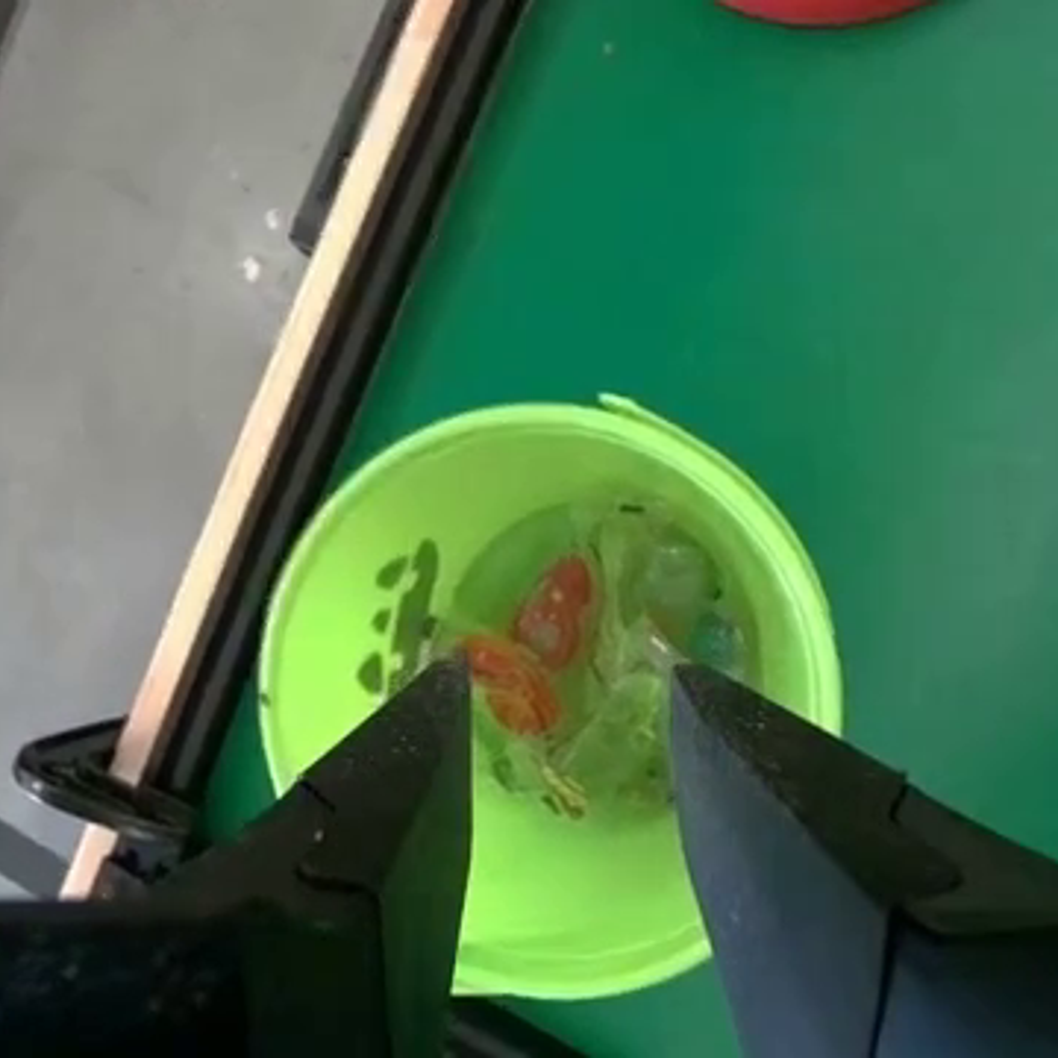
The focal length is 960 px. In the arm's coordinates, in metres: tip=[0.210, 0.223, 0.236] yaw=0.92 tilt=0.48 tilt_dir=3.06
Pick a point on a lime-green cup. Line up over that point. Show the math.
Lime-green cup: at (580, 927)
Spot straight below the gripper: (698, 628)
Gap right in the picture ≈ -0.028 m
Gap up in the picture ≈ -0.078 m
Picture right, in the arm's axes = (cos(yaw), sin(yaw)) = (cos(0.92), sin(0.92)) = (0.606, 0.796)
Picture up, in the arm's axes = (-sin(yaw), cos(yaw)) = (-0.796, 0.606)
Move = gap right · picture right + gap up · picture up = -0.028 · (0.606, 0.796) + (-0.078) · (-0.796, 0.606) = (0.045, -0.070) m
Target = tip + move = (0.210, 0.223) + (0.045, -0.070) = (0.255, 0.153) m
Length of the move = √(0.045² + (-0.070)²) = 0.083 m
Lined up before the move (within 0.02 m)? 0.083 ≥ 0.02, so no
